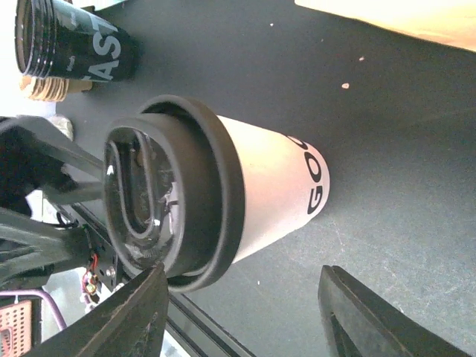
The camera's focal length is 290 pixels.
To center the brown cup carrier near 52,88 on the tool axis, the gripper moves 26.9 cm to the left and 0.9 cm up.
Along where the gripper points, the separation between its tips and the brown cup carrier near 52,88 is 34.8 cm.
